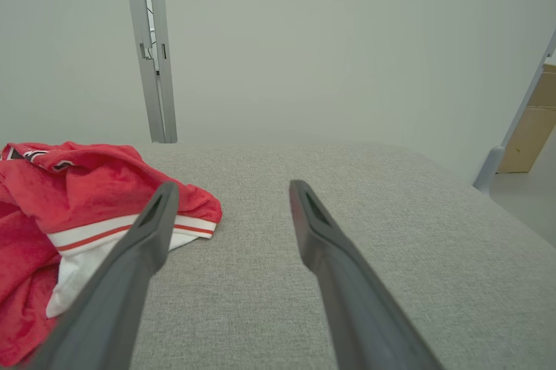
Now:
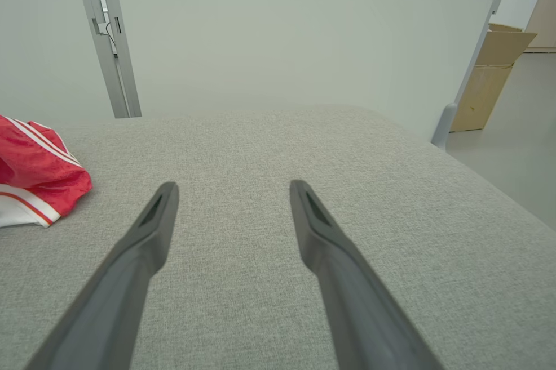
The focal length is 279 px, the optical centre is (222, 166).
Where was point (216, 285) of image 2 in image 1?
[264, 351]
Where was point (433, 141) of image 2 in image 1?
[475, 184]
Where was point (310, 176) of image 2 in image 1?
[360, 229]
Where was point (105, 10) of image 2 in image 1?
[152, 37]
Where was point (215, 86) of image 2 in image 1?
[251, 114]
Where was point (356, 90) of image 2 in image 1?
[397, 127]
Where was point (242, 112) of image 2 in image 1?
[283, 147]
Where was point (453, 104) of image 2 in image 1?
[500, 147]
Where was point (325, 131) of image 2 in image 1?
[372, 176]
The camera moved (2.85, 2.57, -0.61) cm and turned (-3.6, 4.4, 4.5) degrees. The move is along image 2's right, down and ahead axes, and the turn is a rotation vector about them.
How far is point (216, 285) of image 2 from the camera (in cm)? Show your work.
Match in image 1: (264, 351)
Lens distortion: small
Corrected for the turn = (264, 351) rotated by (3.6, -4.4, -4.5) degrees = (254, 322)
Shift in x = 254 - 216 = 38 px
Pixels from centre = 254 - 222 = 32 px
Depth = (focal length * move right - pixels from centre * move ahead) / shift = (279 * 2.85 - 32 * (-0.61)) / 38 = (795.15 - (-19.52)) / 38 = 814.67 / 38 = 21.4 cm
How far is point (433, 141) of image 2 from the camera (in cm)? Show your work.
Match in image 1: (475, 184)
Lens distortion: too large to triangulate
Depth: about 94.8 cm
